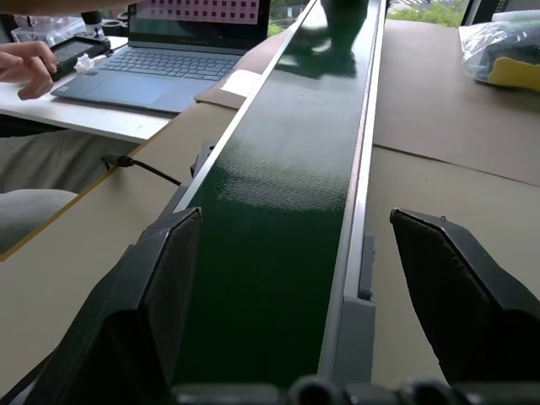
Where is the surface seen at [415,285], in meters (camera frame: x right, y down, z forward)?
(0.040, 0.022, 0.089)

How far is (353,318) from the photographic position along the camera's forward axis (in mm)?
121

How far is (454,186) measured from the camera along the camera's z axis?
10.83 inches

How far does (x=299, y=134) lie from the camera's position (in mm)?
193

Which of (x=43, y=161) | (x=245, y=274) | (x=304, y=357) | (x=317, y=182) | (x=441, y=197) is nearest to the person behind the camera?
(x=304, y=357)

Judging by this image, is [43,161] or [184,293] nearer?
[184,293]

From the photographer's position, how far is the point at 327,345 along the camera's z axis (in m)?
0.12

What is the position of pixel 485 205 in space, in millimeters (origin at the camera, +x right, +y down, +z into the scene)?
(171, 0, 259)

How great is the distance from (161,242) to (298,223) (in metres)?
0.08

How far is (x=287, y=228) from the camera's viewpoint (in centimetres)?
14.7

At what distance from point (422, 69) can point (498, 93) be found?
95 millimetres

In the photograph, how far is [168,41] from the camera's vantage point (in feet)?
2.31

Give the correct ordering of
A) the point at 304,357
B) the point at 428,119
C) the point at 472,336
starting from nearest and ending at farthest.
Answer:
the point at 472,336 → the point at 304,357 → the point at 428,119

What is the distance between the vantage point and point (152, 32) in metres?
0.71

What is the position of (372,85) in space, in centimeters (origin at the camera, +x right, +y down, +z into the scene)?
(7.1, -8.3, 22.8)

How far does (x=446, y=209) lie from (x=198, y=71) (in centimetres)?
51.4

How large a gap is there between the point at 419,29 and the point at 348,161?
1.581ft

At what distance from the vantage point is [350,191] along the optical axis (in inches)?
6.32

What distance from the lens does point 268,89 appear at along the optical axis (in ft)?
0.77

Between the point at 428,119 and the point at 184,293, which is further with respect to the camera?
the point at 428,119

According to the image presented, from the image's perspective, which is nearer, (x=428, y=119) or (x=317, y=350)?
(x=317, y=350)

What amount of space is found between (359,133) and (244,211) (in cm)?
8.5

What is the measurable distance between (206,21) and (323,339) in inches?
27.93
